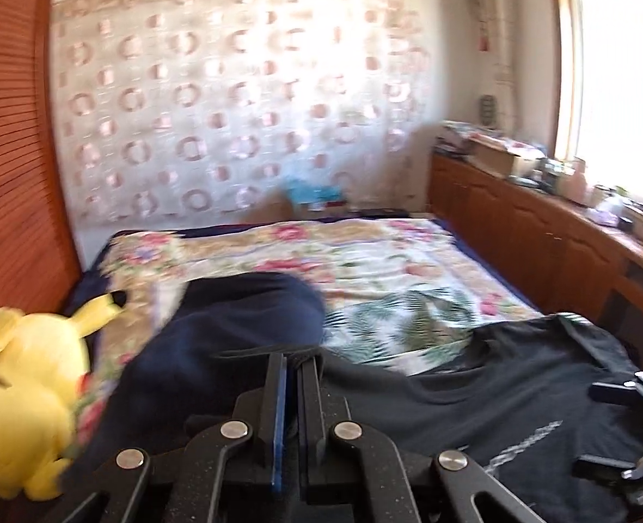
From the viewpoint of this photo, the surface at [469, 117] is 210.8 cm away.
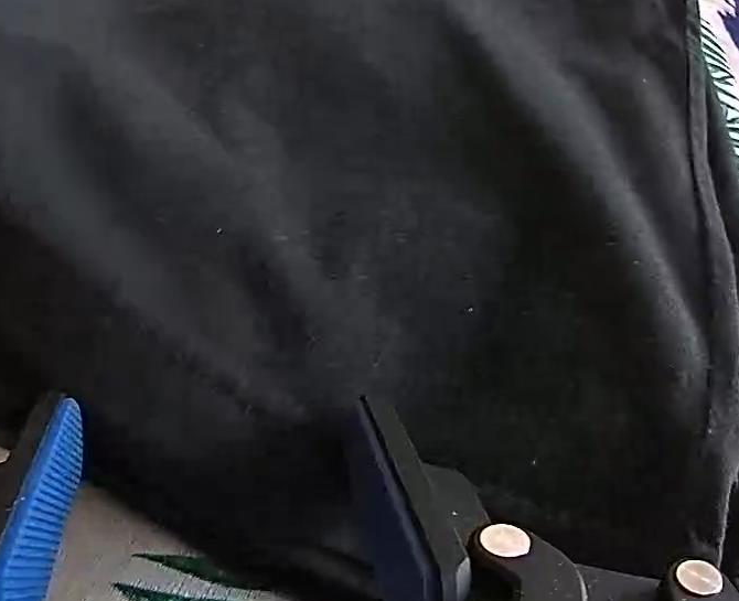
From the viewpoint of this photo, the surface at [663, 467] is 12.0 cm away.
